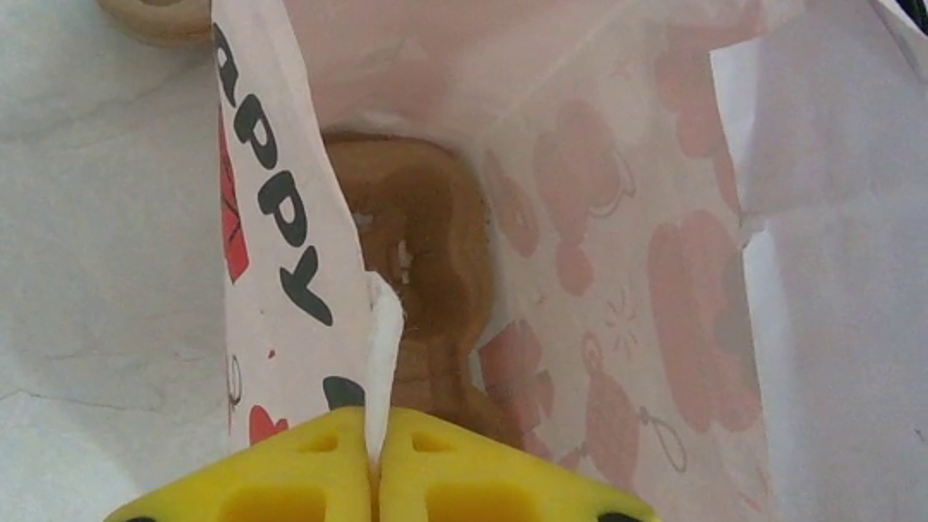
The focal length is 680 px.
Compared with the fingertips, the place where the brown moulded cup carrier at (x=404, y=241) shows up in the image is higher.
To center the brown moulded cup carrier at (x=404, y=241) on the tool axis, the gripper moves 1.8 centimeters right and 9.6 centimeters down.
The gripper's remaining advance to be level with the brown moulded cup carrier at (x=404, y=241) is 22.1 centimeters.
